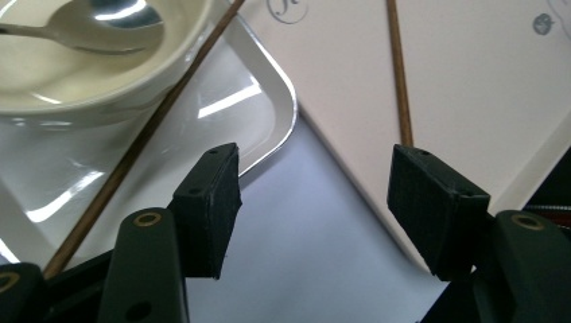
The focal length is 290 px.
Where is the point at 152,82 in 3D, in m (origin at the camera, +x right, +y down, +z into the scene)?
(-0.045, -0.027, 0.099)

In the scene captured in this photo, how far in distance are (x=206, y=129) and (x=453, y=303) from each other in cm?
19.0

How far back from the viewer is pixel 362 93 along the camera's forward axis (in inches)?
7.85

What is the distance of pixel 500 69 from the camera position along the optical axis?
247mm

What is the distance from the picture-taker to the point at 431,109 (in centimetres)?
21.5

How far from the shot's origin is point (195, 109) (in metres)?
0.164

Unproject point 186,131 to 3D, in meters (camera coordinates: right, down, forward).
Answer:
(-0.054, -0.017, 0.160)

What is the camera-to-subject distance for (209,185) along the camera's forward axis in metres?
0.078

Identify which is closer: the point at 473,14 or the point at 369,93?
the point at 369,93

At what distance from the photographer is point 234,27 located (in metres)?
0.173

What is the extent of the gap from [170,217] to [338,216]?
126 mm

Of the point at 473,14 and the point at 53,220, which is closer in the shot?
the point at 53,220

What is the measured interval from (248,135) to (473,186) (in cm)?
12.1

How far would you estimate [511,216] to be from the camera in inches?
2.72

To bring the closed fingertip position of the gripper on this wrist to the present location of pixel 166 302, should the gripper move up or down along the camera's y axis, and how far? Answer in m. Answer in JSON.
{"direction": "down", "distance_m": 0.021}

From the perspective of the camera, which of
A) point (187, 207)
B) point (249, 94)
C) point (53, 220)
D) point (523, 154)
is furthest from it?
point (523, 154)

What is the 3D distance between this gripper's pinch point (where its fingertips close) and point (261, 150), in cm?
6.3

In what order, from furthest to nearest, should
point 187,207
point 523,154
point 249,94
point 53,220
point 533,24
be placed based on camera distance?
point 533,24 > point 523,154 > point 249,94 > point 53,220 > point 187,207

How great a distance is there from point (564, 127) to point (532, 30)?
0.312 feet

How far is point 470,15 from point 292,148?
20.7 centimetres

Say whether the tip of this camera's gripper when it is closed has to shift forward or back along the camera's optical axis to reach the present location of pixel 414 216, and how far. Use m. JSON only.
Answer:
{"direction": "back", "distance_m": 0.022}

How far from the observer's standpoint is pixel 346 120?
0.191 meters

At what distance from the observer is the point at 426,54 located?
0.225 metres

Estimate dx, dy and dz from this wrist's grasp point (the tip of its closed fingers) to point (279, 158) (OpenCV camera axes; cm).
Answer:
(-1.4, -0.4, 6.4)

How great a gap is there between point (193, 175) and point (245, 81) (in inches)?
4.25

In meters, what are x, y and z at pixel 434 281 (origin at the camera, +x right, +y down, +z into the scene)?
(0.097, 0.078, 0.189)

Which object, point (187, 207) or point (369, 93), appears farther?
point (369, 93)
